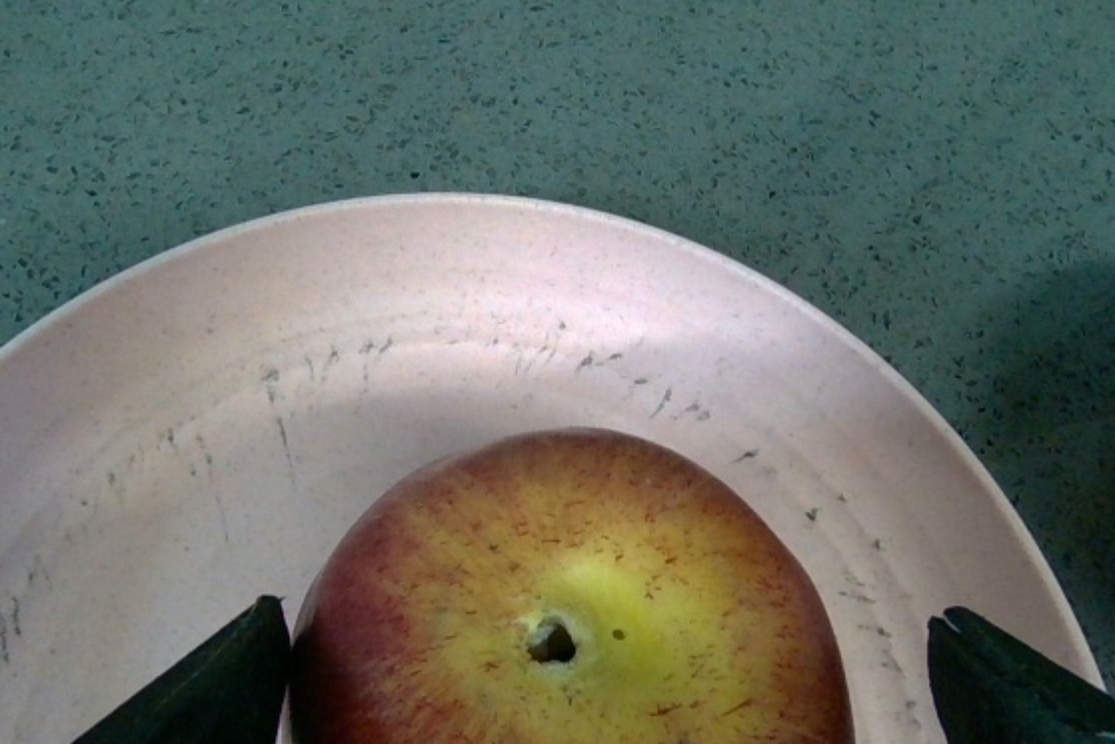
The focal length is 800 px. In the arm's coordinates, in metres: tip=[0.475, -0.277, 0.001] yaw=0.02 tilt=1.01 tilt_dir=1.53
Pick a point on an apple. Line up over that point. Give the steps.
Apple: pixel (566, 713)
Where the gripper would land: (598, 631)
Error right in the image: about -0.006 m
Error up in the image: about -0.013 m
Image right, in the arm's axes = (cos(yaw), sin(yaw)) = (cos(0.02), sin(0.02)) = (1.000, 0.020)
Image up, in the arm's axes = (-sin(yaw), cos(yaw)) = (-0.020, 1.000)
Move = error right * image right + error up * image up = -0.006 * (1.000, 0.020) + (-0.013) * (-0.020, 1.000) = (-0.006, -0.013) m
Target = tip + move = (0.475, -0.277) + (-0.006, -0.013) = (0.469, -0.290) m
Distance to move = sqrt((-0.006)^2 + (-0.013)^2) = 0.014 m
Lined up to begin with (within 0.02 m)? 0.014 < 0.02, so yes
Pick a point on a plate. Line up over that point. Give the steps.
Plate: pixel (158, 461)
Where the gripper would land: (598, 631)
Error right in the image: about -0.079 m
Error up in the image: about 0.047 m
Image right, in the arm's axes = (cos(yaw), sin(yaw)) = (cos(0.02), sin(0.02)) = (1.000, 0.020)
Image up, in the arm's axes = (-sin(yaw), cos(yaw)) = (-0.020, 1.000)
Move = error right * image right + error up * image up = -0.079 * (1.000, 0.020) + 0.047 * (-0.020, 1.000) = (-0.080, 0.045) m
Target = tip + move = (0.475, -0.277) + (-0.080, 0.045) = (0.395, -0.232) m
Distance to move = sqrt((-0.080)^2 + 0.045^2) = 0.092 m
Lined up to begin with (within 0.02 m)? 0.092 >= 0.02, so no
